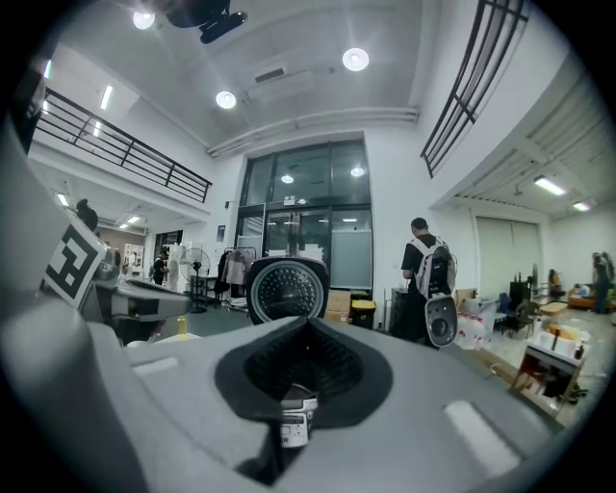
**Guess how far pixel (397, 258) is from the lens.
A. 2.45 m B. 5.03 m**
A

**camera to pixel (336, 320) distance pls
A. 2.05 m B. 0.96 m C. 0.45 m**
A

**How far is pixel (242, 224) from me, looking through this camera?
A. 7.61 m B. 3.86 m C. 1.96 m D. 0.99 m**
B

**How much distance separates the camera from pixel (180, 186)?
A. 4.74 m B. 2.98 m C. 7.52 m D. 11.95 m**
B

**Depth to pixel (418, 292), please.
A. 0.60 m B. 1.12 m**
B

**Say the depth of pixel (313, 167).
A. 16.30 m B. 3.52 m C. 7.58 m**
B

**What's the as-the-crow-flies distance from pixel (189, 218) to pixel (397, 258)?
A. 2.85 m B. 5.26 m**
B

